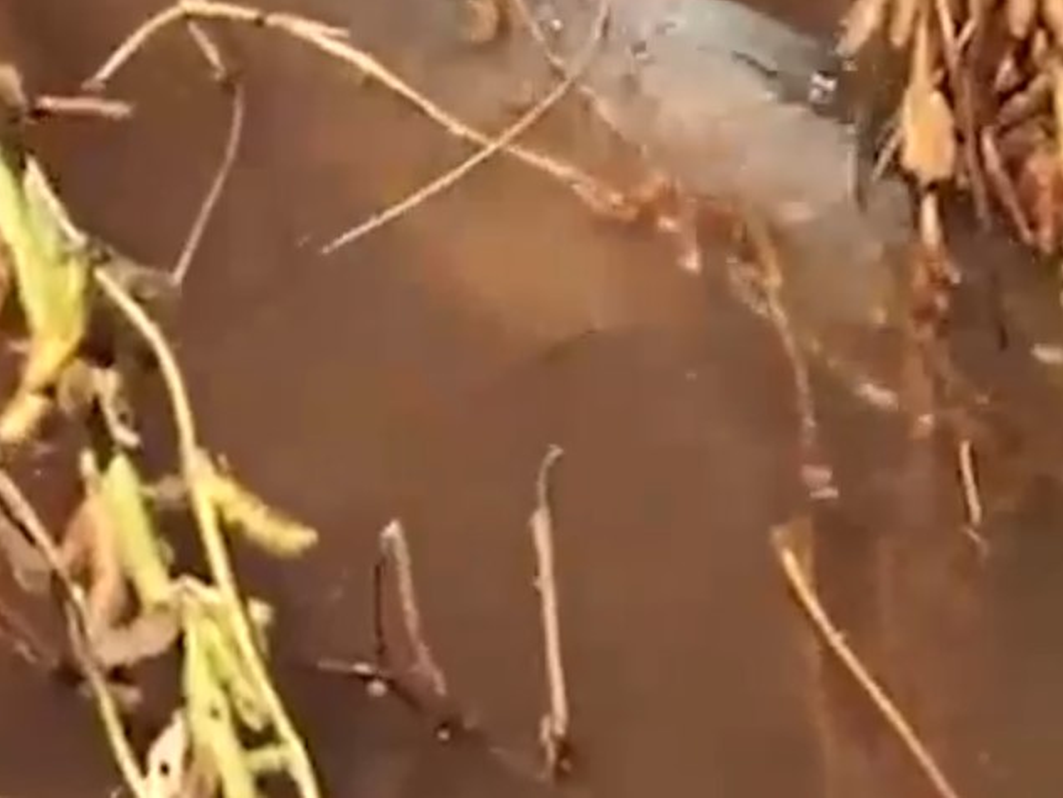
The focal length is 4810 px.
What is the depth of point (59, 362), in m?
1.59
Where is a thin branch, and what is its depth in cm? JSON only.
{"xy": [534, 111], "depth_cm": 167.2}
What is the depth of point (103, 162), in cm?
164.3
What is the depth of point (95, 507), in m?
1.58
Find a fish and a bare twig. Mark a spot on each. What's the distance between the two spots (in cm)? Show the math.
Fish: pixel (653, 95), depth ≈ 167.8 cm
Bare twig: pixel (347, 56), depth ≈ 167.5 cm
Offset across the image ≈ 10.7 cm
Depth offset = 167.8 - 167.5 = 0.3 cm
Total distance = √(offset across the image² + depth offset²) = √(10.7² + 0.3²) = 10.7 cm
